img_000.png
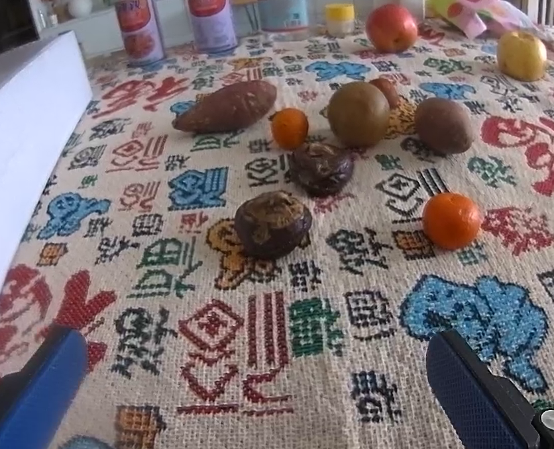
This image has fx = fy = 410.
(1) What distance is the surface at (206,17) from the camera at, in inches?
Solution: 20.9 inches
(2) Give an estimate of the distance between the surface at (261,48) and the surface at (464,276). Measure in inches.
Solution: 18.7 inches
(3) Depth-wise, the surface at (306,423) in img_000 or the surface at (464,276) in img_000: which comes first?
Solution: the surface at (306,423) in img_000
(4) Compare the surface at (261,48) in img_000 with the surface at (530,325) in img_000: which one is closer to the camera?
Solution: the surface at (530,325) in img_000
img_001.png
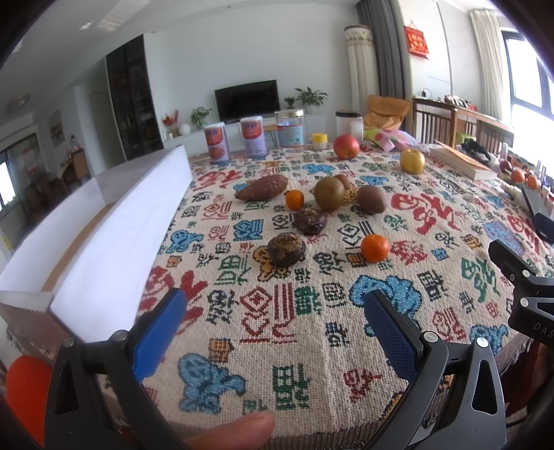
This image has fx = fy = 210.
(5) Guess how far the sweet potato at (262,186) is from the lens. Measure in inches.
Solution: 13.8 inches
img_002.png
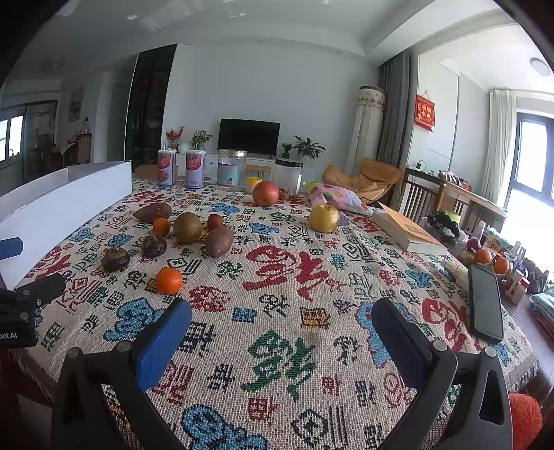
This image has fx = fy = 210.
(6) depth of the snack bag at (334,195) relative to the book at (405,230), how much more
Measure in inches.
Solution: 6.2 inches
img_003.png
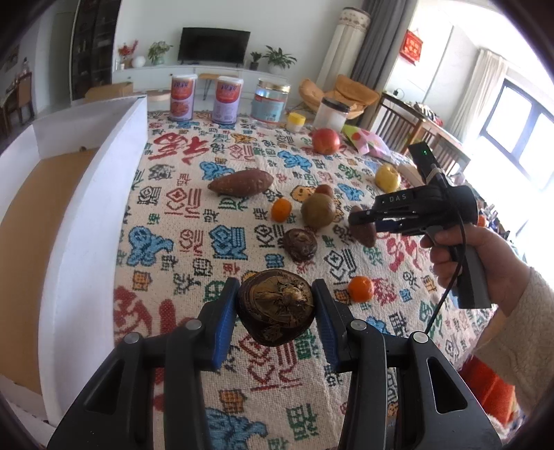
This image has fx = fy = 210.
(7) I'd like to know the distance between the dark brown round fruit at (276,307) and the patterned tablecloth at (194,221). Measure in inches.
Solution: 7.9 inches
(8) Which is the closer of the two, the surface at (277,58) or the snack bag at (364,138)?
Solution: the snack bag at (364,138)
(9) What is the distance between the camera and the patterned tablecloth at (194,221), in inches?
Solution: 10.3 inches
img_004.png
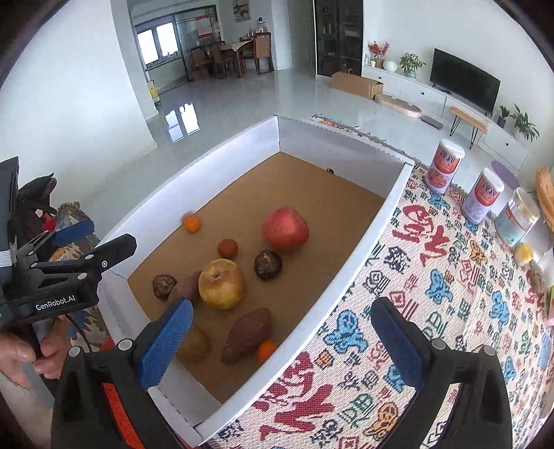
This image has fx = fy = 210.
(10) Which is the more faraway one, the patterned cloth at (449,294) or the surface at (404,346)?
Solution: the patterned cloth at (449,294)
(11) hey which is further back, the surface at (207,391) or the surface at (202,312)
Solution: the surface at (202,312)
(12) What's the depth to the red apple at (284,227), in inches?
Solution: 11.5 inches
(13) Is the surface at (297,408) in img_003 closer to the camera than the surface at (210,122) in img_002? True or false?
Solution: true
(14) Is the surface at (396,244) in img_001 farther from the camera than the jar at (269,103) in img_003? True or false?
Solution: false
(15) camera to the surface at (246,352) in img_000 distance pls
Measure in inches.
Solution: 7.0 inches
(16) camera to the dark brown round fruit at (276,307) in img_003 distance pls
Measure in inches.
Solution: 3.7 inches
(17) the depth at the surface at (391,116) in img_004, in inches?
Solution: 70.4 inches
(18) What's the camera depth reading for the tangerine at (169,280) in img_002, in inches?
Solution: 8.2 inches
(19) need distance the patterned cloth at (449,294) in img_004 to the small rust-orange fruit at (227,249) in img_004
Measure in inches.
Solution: 14.5 inches
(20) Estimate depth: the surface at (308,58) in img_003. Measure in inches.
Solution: 85.9 inches
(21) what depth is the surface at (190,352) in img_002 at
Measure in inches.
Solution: 6.1 inches
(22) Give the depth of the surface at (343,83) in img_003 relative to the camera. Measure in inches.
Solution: 78.4 inches
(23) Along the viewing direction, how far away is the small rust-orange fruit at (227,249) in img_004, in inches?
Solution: 12.2 inches
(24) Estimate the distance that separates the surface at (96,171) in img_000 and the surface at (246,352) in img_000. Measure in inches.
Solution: 9.1 inches
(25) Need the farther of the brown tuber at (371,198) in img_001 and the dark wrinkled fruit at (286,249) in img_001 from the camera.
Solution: the brown tuber
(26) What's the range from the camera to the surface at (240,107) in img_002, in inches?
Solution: 103.9 inches
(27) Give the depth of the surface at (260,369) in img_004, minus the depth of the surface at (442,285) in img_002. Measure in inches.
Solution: -5.7 inches
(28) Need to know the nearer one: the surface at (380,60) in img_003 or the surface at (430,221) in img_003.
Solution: the surface at (430,221) in img_003
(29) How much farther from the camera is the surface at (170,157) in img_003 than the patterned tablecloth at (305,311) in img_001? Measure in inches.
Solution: 6.3 inches
